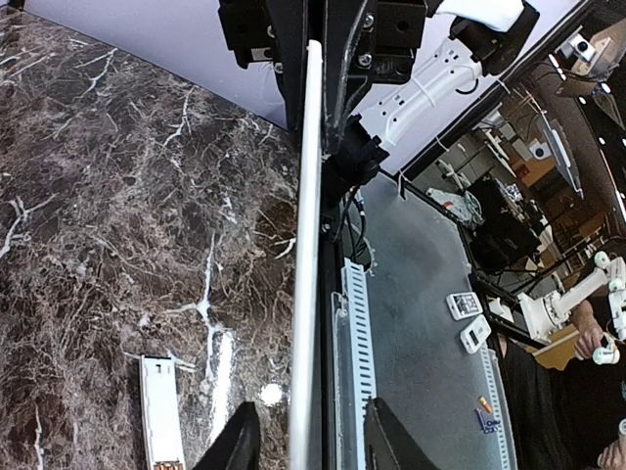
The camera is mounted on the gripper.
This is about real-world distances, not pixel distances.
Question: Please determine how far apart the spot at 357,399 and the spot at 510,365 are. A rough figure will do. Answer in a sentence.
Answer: A straight line from the spot at 357,399 to the spot at 510,365 would be 537 millimeters long.

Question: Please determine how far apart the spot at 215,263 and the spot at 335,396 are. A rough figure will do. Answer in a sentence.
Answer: A straight line from the spot at 215,263 to the spot at 335,396 would be 209 millimeters long.

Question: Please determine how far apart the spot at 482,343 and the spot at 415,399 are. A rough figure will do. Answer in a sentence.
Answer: A straight line from the spot at 482,343 to the spot at 415,399 would be 307 millimeters long.

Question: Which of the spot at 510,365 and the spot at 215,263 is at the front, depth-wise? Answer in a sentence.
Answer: Of the two, the spot at 510,365 and the spot at 215,263, the one nearest the camera is the spot at 215,263.

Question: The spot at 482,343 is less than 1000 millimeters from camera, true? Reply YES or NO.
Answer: YES

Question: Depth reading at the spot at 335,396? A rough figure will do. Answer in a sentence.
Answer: From where the picture was taken, the spot at 335,396 is about 363 millimeters away.

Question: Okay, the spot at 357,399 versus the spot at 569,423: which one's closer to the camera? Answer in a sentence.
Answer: Of the spot at 357,399 and the spot at 569,423, the one in front from the camera's view is the spot at 357,399.

